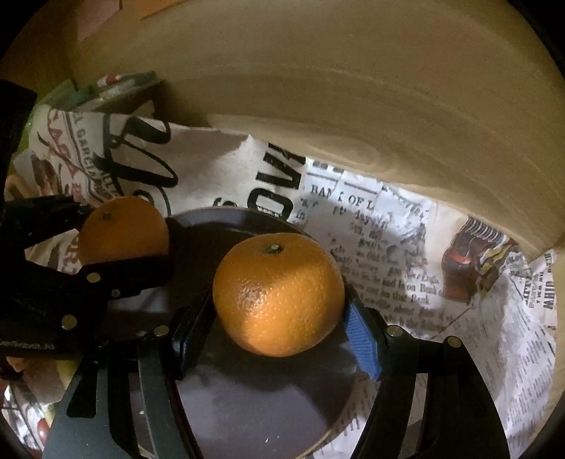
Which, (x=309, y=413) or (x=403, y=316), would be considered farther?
(x=403, y=316)

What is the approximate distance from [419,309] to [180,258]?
7.70 inches

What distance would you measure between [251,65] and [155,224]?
0.486ft

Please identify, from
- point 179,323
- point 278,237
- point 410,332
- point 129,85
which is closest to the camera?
point 179,323

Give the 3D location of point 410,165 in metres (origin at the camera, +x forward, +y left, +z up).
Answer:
(0.155, -0.114, 0.058)

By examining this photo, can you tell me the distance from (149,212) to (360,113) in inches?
6.53

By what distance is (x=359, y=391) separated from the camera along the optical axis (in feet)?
0.348

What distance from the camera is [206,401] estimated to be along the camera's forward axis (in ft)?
0.334

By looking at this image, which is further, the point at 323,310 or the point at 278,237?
the point at 278,237

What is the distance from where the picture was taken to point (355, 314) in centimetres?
8.6

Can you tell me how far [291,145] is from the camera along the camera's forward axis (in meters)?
0.192

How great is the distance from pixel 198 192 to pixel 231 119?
8.1 centimetres

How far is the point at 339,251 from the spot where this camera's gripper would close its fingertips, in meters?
0.079

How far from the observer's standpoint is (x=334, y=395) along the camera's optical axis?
0.313 feet

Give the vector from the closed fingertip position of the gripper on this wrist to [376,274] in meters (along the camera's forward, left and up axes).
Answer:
(0.038, -0.082, 0.001)

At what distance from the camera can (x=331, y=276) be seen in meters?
0.091

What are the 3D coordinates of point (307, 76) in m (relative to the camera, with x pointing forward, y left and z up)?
(0.137, -0.024, 0.122)

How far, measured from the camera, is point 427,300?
14.5 cm

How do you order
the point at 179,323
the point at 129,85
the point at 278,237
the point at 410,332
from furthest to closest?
the point at 129,85, the point at 410,332, the point at 278,237, the point at 179,323

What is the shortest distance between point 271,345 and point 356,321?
3.8 centimetres

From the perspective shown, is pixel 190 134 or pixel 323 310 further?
pixel 190 134

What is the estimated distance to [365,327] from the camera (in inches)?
2.97

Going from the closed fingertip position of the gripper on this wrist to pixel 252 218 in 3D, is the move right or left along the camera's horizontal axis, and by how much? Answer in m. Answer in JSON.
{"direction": "left", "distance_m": 0.021}

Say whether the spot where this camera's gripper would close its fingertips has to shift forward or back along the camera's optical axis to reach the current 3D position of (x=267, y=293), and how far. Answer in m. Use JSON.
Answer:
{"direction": "back", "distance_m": 0.046}

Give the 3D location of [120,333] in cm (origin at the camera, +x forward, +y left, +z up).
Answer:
(12.1, 11.9, -7.6)

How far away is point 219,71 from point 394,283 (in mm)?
244

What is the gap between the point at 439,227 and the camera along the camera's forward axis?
0.167 m
